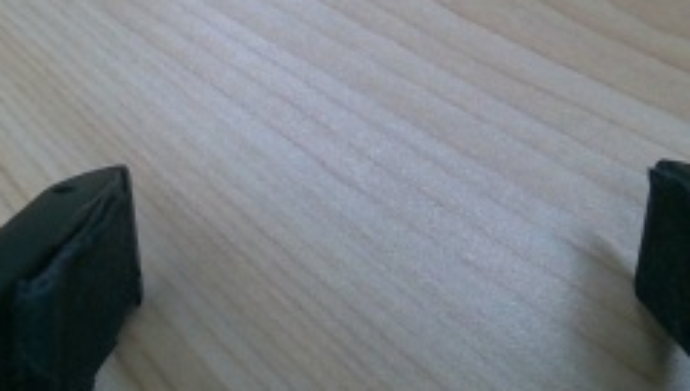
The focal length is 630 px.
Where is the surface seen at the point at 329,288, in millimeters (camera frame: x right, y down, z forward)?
(-3, 15, 104)

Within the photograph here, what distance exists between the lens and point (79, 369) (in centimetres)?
6.9

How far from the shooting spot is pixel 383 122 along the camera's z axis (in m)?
0.12

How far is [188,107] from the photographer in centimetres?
11.7

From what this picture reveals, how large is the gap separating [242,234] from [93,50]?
5.1 cm

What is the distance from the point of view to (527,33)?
126 mm

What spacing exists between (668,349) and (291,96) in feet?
0.25

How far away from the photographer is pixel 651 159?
11.5 cm

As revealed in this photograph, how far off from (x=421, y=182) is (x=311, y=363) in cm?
3.6

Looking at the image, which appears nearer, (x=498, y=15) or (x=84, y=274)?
(x=84, y=274)

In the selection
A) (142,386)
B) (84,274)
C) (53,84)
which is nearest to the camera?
(84,274)

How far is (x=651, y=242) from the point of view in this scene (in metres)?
0.09

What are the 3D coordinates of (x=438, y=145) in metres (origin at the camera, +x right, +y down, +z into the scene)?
(0.017, -0.009, 0.115)

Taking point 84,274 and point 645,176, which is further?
point 645,176

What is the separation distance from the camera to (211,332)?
0.10 metres

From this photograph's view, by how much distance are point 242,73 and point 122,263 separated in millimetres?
51

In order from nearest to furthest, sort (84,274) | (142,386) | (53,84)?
(84,274) < (142,386) < (53,84)

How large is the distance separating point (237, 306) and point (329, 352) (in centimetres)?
1.7

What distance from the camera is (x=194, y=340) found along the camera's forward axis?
100mm

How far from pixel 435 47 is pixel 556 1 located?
0.03 m

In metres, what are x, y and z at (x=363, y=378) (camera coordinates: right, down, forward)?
(0.003, 0.028, 0.099)

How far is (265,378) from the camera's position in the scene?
98mm
